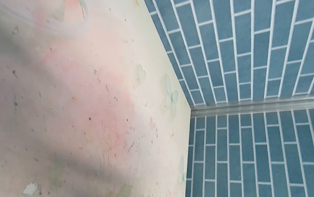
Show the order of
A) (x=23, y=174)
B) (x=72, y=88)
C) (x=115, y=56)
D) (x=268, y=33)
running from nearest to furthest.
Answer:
(x=23, y=174) < (x=72, y=88) < (x=115, y=56) < (x=268, y=33)

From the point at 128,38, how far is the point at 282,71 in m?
0.492

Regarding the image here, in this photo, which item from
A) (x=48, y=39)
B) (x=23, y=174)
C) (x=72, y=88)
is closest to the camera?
(x=23, y=174)

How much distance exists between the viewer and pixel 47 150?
0.636 feet

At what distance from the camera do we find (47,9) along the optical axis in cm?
22.2

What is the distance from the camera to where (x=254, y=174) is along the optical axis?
644mm

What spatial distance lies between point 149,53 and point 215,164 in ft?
1.496

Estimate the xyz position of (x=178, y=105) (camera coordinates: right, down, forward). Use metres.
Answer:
(0.064, 0.027, 0.631)

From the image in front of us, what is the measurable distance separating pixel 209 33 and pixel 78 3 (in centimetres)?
37.1

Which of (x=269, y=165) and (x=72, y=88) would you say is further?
(x=269, y=165)

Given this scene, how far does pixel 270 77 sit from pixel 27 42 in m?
0.663

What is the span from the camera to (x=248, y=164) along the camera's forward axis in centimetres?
66.9

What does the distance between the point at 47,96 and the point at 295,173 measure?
70.3 centimetres

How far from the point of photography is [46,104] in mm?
201

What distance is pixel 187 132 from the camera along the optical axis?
69.9 centimetres

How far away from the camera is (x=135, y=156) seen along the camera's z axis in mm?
357

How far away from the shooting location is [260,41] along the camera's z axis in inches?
21.83

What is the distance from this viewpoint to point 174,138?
0.573 meters

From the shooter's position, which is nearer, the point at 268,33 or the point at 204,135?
the point at 268,33

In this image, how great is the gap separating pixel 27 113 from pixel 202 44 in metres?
0.494

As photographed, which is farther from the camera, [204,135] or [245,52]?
[204,135]

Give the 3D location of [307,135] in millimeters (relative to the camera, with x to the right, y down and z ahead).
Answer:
(477, 112, 656)

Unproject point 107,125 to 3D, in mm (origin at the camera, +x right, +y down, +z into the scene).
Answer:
(-75, 39, 291)
